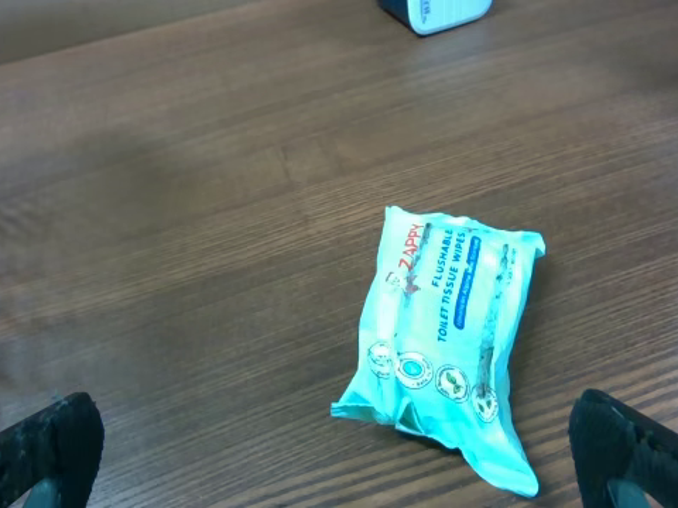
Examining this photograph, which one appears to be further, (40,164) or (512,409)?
(40,164)

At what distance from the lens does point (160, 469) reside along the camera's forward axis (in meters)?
0.193

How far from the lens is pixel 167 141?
0.353 m

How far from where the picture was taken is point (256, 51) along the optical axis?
1.427 ft

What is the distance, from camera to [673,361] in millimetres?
199

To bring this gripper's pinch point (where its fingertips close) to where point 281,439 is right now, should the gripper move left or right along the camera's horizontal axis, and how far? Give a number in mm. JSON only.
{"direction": "left", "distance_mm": 24}

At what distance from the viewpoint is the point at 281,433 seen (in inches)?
7.77

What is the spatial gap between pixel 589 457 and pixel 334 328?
0.152 m

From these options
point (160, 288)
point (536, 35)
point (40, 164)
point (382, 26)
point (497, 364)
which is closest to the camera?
point (497, 364)

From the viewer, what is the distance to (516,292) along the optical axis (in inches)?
7.50

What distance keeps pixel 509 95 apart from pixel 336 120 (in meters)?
0.131

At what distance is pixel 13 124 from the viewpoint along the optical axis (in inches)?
15.66

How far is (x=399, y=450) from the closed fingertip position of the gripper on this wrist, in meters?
0.107

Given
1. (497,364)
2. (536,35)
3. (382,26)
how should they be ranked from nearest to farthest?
1. (497,364)
2. (536,35)
3. (382,26)

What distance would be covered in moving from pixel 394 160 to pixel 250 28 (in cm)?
26.5

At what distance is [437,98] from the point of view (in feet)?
1.150

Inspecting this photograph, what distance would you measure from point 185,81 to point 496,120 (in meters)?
0.273

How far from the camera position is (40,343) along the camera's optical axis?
243 mm

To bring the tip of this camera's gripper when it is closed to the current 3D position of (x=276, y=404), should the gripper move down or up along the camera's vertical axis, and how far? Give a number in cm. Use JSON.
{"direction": "down", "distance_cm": 3.4}

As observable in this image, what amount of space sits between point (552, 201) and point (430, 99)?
13.2 cm

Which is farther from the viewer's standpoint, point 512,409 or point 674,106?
point 674,106

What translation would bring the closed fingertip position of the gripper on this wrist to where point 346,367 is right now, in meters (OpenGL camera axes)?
(0.004, -0.019, -0.119)

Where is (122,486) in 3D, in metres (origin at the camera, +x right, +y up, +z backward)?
(-0.091, -0.097, -0.190)

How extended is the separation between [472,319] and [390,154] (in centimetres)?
16.0

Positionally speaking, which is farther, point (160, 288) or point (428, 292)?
point (160, 288)

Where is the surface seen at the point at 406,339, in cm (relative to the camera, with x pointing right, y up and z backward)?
(2.7, -3.4, -18.5)

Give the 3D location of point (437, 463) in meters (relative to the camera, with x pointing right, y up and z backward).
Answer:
(0.039, -0.084, -0.183)
